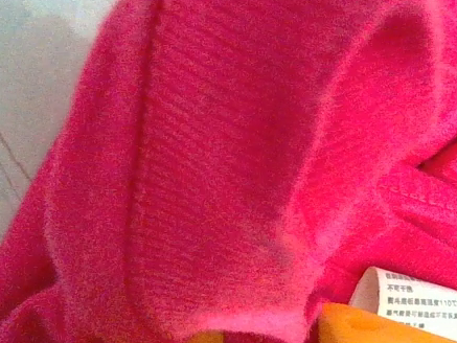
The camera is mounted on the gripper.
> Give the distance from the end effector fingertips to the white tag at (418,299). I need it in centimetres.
4.0 cm.
